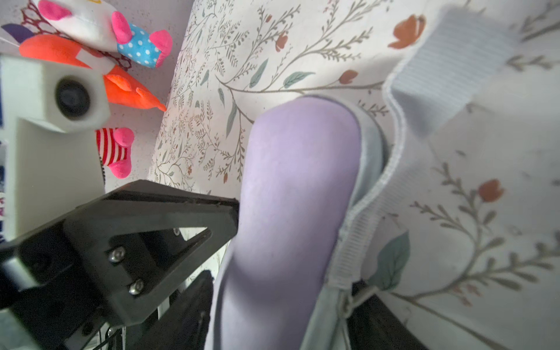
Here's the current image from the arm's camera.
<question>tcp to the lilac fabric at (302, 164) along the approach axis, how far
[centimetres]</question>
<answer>~0.8 cm.</answer>
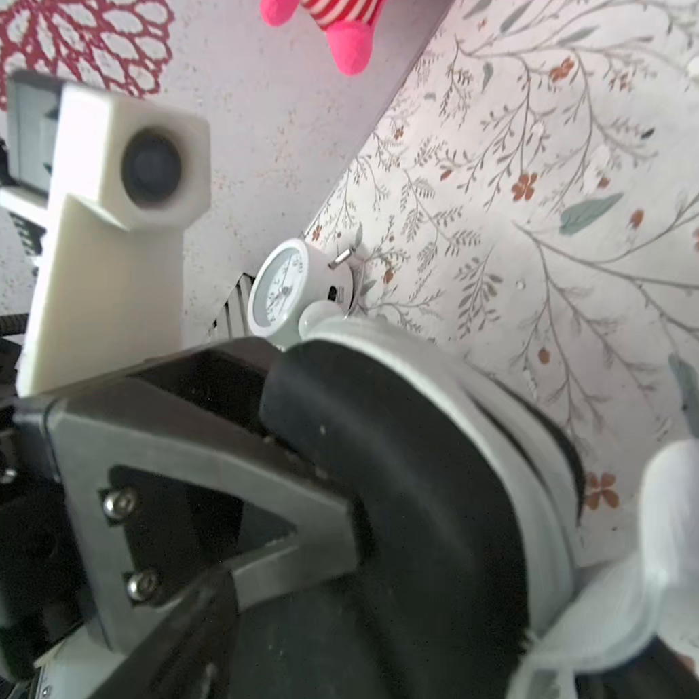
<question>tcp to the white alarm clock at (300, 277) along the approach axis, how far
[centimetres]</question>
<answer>~26.4 cm.</answer>
